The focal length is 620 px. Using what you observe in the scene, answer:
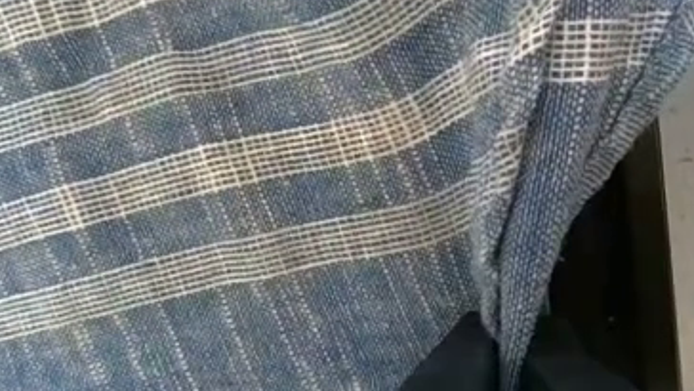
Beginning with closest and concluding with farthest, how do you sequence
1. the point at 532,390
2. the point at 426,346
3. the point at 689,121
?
the point at 532,390 < the point at 426,346 < the point at 689,121

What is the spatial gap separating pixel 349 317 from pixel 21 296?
0.072 meters

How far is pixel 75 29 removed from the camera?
131 millimetres

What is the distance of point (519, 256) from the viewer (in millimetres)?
89

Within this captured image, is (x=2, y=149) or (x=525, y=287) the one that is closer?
(x=525, y=287)

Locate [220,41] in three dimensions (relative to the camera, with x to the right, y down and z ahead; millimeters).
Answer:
(-24, -29, 123)

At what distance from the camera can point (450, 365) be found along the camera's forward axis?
8.1 centimetres

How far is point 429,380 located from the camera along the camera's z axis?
0.076 m

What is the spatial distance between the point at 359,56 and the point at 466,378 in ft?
0.212

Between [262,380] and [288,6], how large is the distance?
0.245 ft

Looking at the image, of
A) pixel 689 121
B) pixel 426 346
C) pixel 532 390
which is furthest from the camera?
pixel 689 121

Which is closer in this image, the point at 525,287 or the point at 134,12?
the point at 525,287

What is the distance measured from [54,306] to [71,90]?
4.6cm

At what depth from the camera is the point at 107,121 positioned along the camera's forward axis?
13.2cm

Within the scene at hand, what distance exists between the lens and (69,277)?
0.138m

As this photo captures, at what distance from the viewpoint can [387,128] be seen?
0.384 ft

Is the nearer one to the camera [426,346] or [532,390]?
[532,390]

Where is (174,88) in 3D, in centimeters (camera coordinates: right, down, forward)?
(-3.3, -2.1, 12.7)

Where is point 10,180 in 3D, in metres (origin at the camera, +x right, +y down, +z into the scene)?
(-0.069, -0.003, 0.137)

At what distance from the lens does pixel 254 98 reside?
0.405 feet

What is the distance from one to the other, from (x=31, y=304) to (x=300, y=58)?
79mm

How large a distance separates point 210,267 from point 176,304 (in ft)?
0.037

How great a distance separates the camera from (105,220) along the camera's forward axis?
13.4 centimetres
